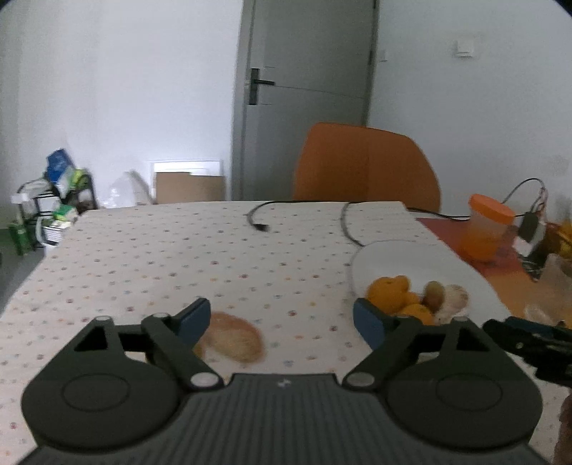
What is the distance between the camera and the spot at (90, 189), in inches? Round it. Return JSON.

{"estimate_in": 55}

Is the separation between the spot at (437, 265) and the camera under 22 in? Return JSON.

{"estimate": true}

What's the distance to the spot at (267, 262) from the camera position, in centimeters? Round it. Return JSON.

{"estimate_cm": 34}

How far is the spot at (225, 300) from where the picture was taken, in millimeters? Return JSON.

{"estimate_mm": 274}

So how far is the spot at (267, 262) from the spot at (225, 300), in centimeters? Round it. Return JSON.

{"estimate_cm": 8}

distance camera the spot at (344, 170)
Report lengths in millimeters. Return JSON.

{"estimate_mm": 693}

